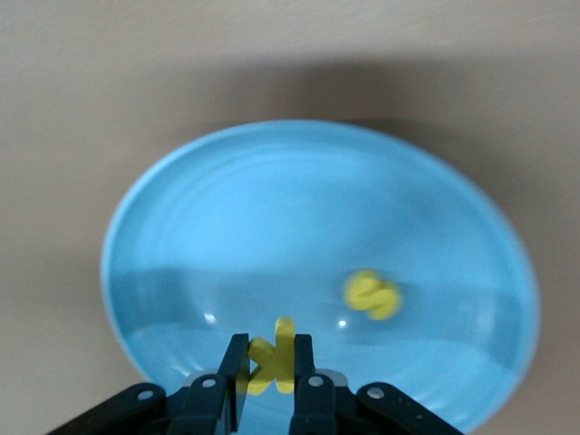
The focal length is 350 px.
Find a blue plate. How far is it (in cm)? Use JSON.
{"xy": [273, 208], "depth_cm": 16.2}
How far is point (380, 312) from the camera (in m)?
0.172
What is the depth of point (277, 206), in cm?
16.1
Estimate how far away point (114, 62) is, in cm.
15.0
